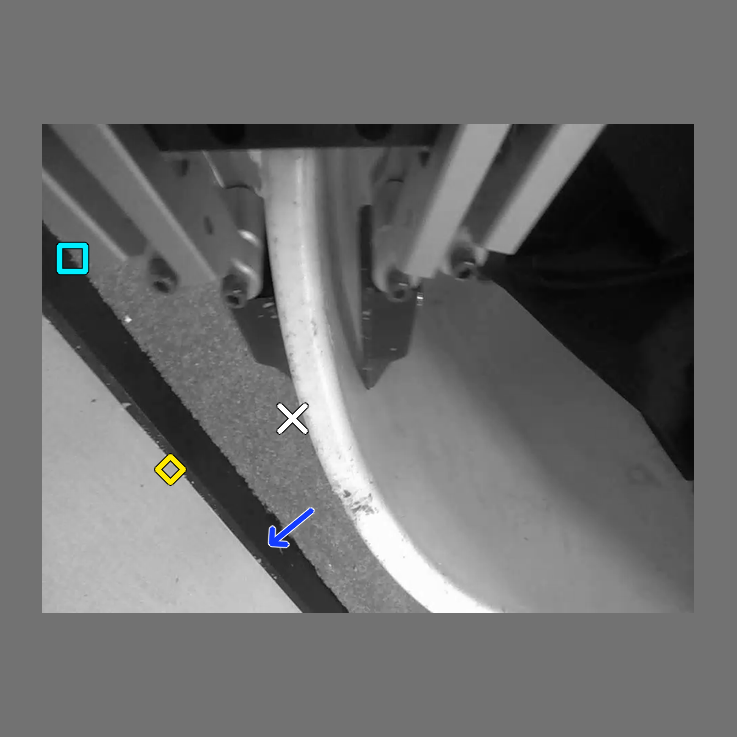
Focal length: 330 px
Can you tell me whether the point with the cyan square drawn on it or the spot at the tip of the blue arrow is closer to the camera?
The point with the cyan square drawn on it
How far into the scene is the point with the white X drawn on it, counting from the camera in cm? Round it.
39 centimetres
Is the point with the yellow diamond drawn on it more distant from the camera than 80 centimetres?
No
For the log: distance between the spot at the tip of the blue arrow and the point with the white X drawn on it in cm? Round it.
12 centimetres
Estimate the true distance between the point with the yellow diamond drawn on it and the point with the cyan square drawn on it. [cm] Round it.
17 centimetres
